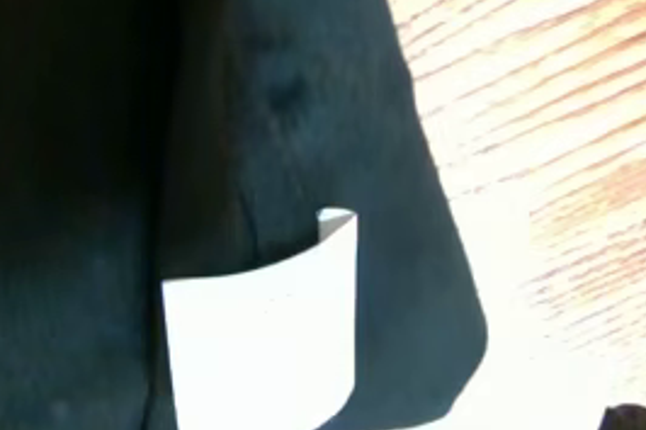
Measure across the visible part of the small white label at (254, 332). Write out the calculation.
True size ≈ 4.7 cm
Edges: (169, 342), (353, 321)
Size in pixels = sqrt((353 - 169)^2 + (342 - 321)^2) = 185 px
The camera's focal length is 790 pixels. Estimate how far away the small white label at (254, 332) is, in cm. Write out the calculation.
Distance from the camera = focal length * true size / size in pixels = 790 * 4.7 / 185 = 20.1 cm
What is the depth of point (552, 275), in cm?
21.7
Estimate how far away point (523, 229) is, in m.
0.21
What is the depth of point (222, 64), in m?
0.17
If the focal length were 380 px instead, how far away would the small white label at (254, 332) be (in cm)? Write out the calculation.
Distance from the camera = focal length * true size / size in pixels = 380 * 4.7 / 185 = 9.7 cm
